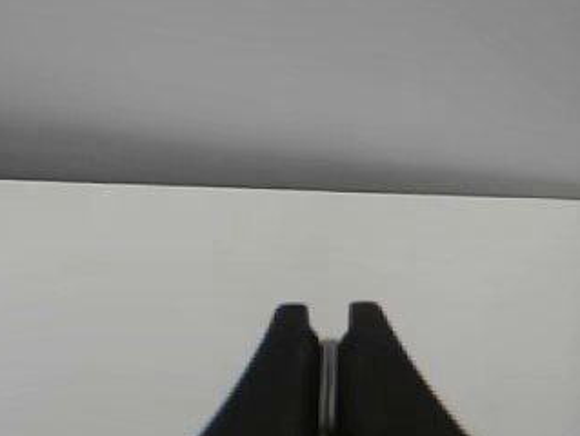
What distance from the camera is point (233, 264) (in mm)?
354

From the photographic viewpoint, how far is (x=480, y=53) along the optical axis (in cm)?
31.1

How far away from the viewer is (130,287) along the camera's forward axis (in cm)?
35.8

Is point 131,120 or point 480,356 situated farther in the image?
point 131,120

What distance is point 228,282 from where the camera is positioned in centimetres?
34.9

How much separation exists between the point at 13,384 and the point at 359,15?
0.187 meters

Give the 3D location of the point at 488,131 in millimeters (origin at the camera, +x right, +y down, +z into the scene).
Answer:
(77, -34, 344)

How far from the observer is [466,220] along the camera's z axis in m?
0.343

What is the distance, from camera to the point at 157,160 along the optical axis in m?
0.425

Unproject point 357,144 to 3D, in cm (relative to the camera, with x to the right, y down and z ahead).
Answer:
(2.8, -3.1, 37.3)

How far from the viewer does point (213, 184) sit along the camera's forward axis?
16.83 inches

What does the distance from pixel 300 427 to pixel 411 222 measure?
10.46 inches

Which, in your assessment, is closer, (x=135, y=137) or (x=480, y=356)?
(x=480, y=356)

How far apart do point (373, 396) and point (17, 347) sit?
286 millimetres

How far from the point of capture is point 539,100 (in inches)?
12.68

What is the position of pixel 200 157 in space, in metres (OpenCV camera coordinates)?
(-0.041, -0.028, 0.412)

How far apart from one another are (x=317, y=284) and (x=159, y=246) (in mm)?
71

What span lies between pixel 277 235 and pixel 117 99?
0.324 feet

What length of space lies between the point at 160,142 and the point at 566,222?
0.185 metres

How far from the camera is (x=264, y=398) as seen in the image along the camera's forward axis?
0.302 ft
